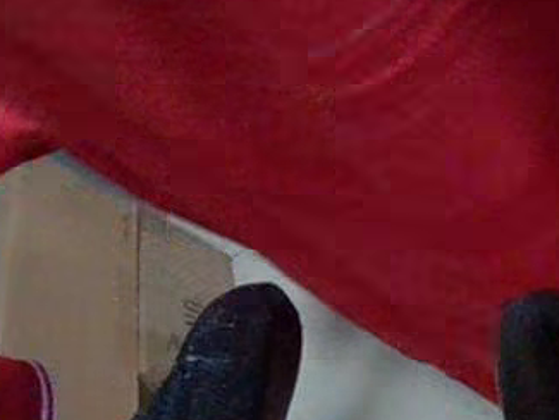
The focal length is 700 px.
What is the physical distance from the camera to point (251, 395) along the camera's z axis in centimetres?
6.9

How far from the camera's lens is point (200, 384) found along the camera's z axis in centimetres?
7.1

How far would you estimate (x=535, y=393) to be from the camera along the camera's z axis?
0.079m

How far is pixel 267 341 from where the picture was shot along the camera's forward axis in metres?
0.077

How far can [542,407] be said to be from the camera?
7.6 cm
